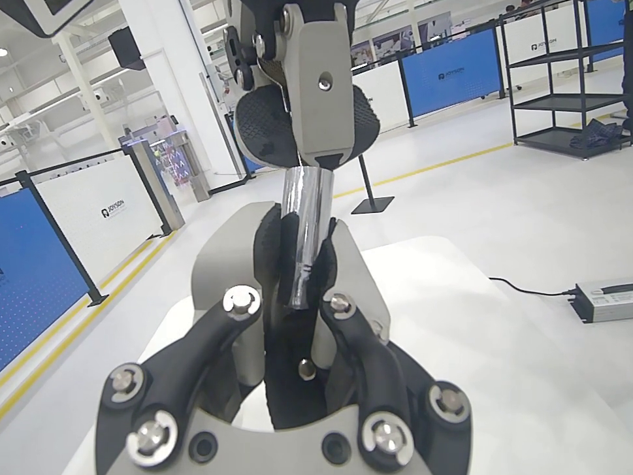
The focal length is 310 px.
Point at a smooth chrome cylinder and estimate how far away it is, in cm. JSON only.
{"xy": [308, 187], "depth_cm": 11.1}
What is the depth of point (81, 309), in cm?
265.7
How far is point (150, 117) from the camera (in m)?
5.429
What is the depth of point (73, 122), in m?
5.353
